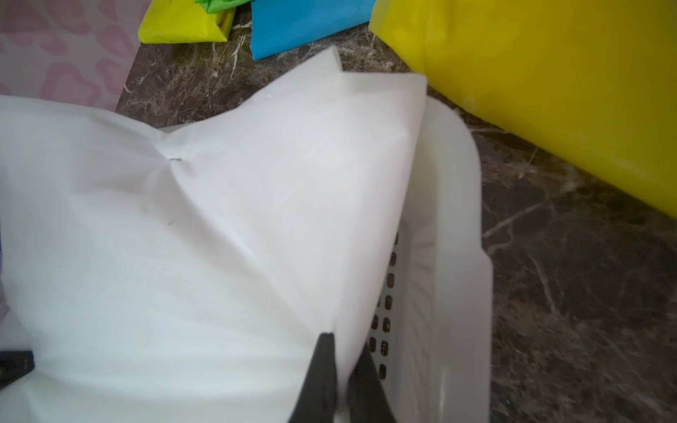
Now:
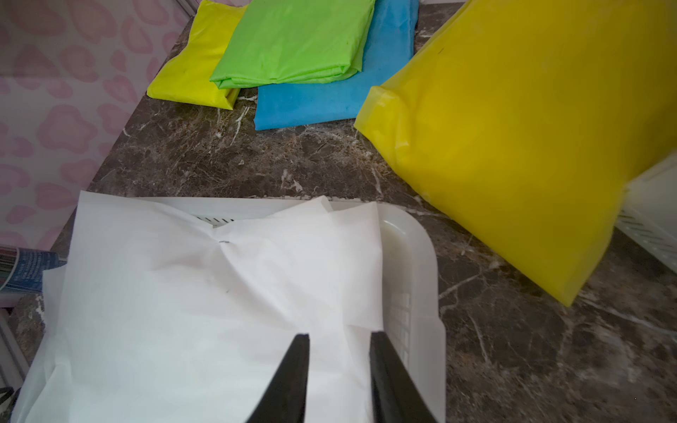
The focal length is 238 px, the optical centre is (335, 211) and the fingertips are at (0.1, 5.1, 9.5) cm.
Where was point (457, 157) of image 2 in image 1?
[514, 40]
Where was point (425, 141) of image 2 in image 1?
[467, 26]
